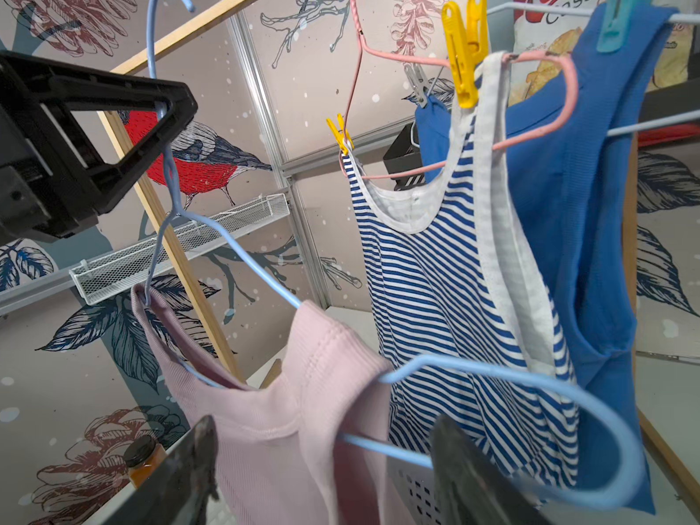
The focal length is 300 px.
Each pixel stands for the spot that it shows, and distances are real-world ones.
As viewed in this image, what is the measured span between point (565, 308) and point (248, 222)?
2.144 feet

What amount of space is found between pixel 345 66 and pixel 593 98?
0.557m

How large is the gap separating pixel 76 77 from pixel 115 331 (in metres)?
0.583

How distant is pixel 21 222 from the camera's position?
0.097m

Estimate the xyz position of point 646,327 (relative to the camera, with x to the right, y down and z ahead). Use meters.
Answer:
(0.484, 0.100, 0.540)

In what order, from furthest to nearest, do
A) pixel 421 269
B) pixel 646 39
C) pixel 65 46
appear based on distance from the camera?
pixel 65 46, pixel 421 269, pixel 646 39

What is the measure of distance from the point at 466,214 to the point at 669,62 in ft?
0.921

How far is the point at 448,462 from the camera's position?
3.41 inches

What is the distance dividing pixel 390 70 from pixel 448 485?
668 millimetres

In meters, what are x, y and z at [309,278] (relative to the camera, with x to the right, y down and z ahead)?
(-0.133, 0.047, 0.948)

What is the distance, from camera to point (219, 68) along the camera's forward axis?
0.707 m

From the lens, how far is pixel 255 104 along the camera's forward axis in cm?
78.2

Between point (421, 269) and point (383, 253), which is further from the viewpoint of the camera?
point (383, 253)

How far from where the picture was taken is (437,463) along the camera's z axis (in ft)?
0.300

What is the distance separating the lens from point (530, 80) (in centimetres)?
41.5

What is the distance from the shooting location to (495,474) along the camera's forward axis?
0.074 m

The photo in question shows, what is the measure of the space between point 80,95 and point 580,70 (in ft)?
0.974

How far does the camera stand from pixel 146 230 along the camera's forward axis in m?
0.589

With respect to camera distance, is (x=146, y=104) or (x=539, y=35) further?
(x=539, y=35)

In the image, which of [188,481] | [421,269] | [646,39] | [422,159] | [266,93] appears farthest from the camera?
[266,93]

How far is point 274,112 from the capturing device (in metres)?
0.790

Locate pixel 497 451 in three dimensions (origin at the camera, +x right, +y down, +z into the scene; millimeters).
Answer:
(139, 169, 301)

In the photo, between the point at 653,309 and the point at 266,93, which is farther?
the point at 266,93
